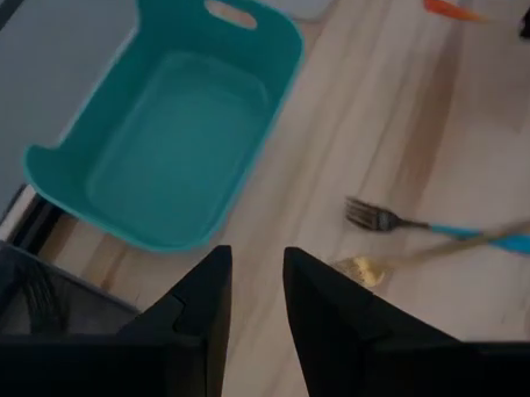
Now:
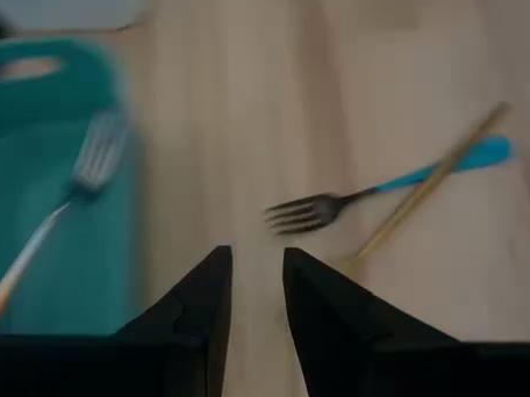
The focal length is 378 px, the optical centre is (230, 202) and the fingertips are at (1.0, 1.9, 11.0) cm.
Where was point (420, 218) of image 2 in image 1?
[449, 262]
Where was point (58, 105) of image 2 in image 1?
[235, 51]
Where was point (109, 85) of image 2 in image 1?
[293, 59]
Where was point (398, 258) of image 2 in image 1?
[419, 281]
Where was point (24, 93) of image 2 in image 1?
[218, 31]
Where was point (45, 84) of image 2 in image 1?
[237, 32]
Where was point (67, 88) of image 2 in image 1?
[250, 44]
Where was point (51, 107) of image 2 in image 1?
[229, 50]
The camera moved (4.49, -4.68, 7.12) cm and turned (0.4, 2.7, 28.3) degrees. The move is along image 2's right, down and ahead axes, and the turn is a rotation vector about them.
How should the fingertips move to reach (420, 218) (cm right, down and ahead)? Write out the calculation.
Same point in image 1: (449, 262)
Lens distortion: small
With the camera's turn undone = (449, 262) rotated by (-0.4, -2.7, -28.3) degrees = (429, 159)
Disparity in y = 159 - 218 = -59 px
Pixels from centre = 159 - 202 = -43 px
Depth = (focal length * move down - pixels from centre * move ahead) / disparity = (378 * (-4.68) - (-43) * 7.12) / (-59) = (-1769.04 - (-306.16)) / (-59) = -1462.88 / (-59) = 24.8 cm
Right of the camera = (x - centre x) * depth / focal length = (420 - 230) * 24.8 / 378 = 12.5 cm
Down from the camera = (y - centre y) * depth / focal length = (218 - 202) * 24.8 / 378 = 1.0 cm
From the fingertips = (right, down, depth) - fingertips = (12.5, 1.0, 24.8) - (1.0, 1.9, 11.0) = (11.5, -0.9, 13.8) cm
Between the fingers? no
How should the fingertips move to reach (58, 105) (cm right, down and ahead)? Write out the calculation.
Same point in image 1: (235, 51)
Lens distortion: small
With the camera's turn undone = (235, 51) rotated by (-0.4, -2.7, -28.3) degrees = (146, 73)
Disparity in x = 146 - 58 = 88 px
Pixels from centre = 146 - 230 = -84 px
Depth = (focal length * move right - pixels from centre * move ahead) / disparity = (378 * 4.49 - (-84) * 7.12) / 88 = (1697.22 - (-598.08)) / 88 = 2295.3 / 88 = 26.1 cm
Right of the camera ~ -12.0 cm
Down from the camera ~ -6.8 cm
From the fingertips = (right, down, depth) - fingertips = (-12.0, -6.8, 26.1) - (1.0, 1.9, 11.0) = (-13.0, -8.7, 15.1) cm
Between the fingers? no
